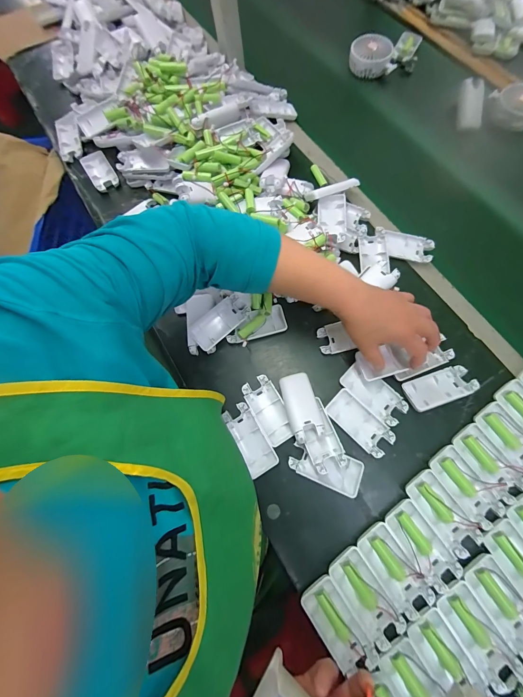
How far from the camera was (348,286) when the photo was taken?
34.3 centimetres

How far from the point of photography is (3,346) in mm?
190

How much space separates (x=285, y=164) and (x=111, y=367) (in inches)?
19.58

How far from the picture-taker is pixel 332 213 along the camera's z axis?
49.0 cm

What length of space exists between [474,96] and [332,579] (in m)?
0.855

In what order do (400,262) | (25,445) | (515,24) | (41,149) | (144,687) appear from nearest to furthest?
1. (25,445)
2. (144,687)
3. (400,262)
4. (515,24)
5. (41,149)

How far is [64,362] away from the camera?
0.213 m

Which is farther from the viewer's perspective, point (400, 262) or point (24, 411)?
point (400, 262)

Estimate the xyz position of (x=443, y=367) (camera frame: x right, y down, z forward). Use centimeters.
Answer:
(27.0, 2.4, 43.6)

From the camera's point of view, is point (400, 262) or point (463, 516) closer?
point (463, 516)

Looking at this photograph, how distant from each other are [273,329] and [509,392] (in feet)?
1.145

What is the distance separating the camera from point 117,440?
23.7 cm

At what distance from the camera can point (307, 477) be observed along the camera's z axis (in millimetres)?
417

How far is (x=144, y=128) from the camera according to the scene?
529 millimetres

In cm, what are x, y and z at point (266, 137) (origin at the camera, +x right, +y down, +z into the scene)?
(1.1, -41.6, 54.4)

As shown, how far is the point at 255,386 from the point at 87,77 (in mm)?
772

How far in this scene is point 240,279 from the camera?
355 millimetres

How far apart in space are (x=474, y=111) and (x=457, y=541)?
0.753m

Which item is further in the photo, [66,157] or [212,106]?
[66,157]

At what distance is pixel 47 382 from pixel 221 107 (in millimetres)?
562

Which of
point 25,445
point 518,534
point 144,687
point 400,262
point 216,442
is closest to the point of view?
point 25,445

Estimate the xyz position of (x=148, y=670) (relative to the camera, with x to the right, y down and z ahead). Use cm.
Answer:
(-7.5, 21.2, 22.8)

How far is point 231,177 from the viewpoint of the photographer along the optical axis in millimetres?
478
